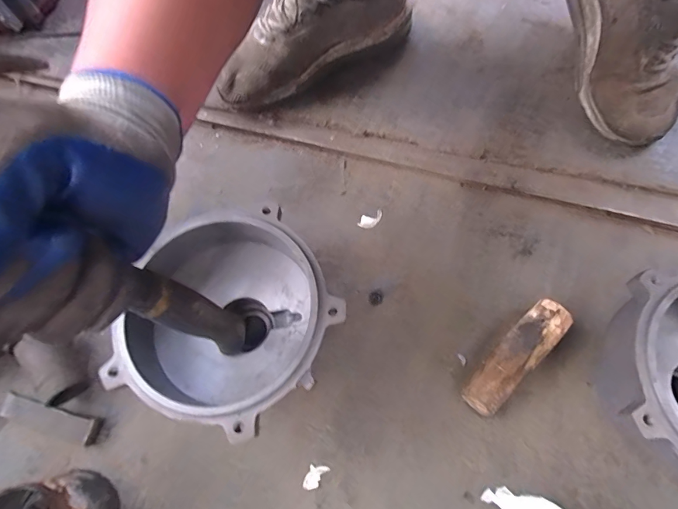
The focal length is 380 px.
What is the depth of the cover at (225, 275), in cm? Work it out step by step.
Opposite edges: (275, 203), (176, 420)
True span: about 25.0 cm
Span in pixels = sqrt((275 - 176)^2 + (420 - 203)^2) = 239 px
Distance = focal length * true span / span in pixels = 380 * 25.0 / 239 = 39.7 cm
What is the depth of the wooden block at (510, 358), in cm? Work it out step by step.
Opposite edges: (562, 305), (471, 408)
True span: about 14.9 cm
Span in pixels = sqrt((562 - 471)^2 + (408 - 305)^2) = 137 px
Distance = focal length * true span / span in pixels = 380 * 14.9 / 137 = 41.3 cm
